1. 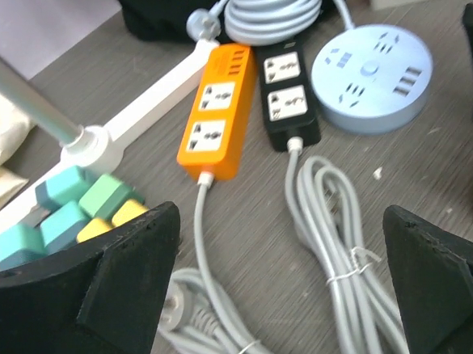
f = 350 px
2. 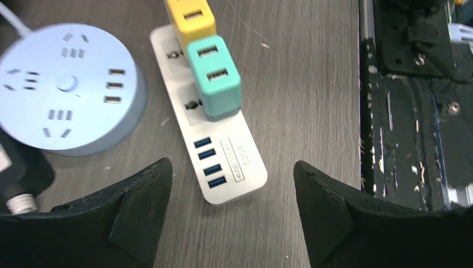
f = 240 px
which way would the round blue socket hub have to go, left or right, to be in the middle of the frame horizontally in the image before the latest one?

Left

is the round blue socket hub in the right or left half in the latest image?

Left

